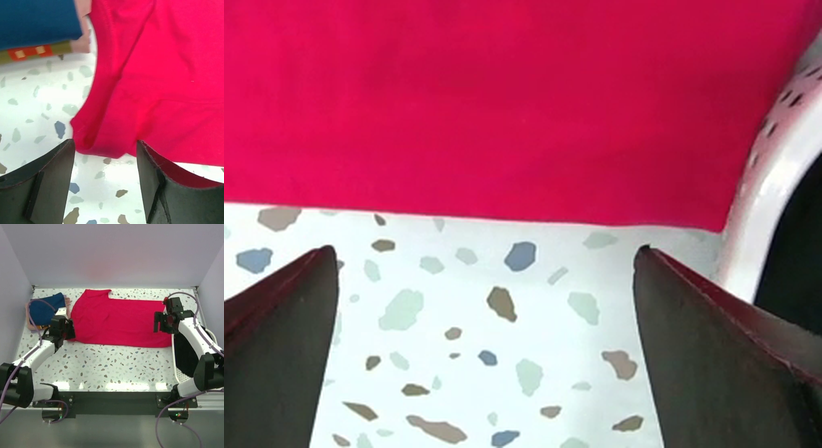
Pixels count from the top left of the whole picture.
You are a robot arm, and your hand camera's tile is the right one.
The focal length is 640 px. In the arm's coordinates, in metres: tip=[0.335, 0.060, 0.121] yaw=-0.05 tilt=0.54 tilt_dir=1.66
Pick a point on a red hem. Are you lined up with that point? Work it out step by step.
Red hem: pixel (395, 161)
Where the gripper would land: (510, 140)
Error right in the picture: about -0.048 m
Error up in the picture: about -0.010 m
Picture right, in the arm's axes = (cos(yaw), sin(yaw)) = (cos(-0.05), sin(-0.05)) = (0.999, -0.050)
Picture up, in the arm's axes = (-sin(yaw), cos(yaw)) = (0.050, 0.999)
Move = error right * picture right + error up * picture up = -0.048 * (0.999, -0.050) + (-0.010) * (0.050, 0.999) = (-0.048, -0.008) m
New position = tip + move = (0.335, 0.060) + (-0.048, -0.008) = (0.287, 0.052) m
Distance to move = sqrt((-0.048)^2 + (-0.008)^2) = 0.049 m
Lined up (within 0.02 m)? 0.049 >= 0.02, so no
